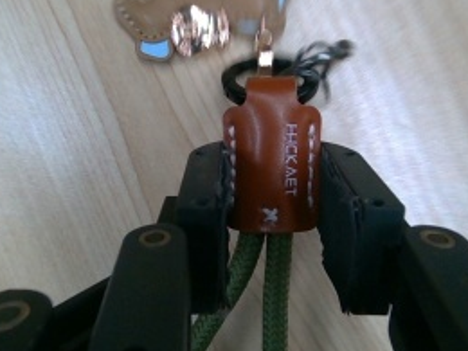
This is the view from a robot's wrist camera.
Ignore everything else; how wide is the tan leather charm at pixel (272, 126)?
2.0 centimetres
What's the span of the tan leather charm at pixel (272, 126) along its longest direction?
3.5 centimetres
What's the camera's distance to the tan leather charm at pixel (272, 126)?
8.8 centimetres
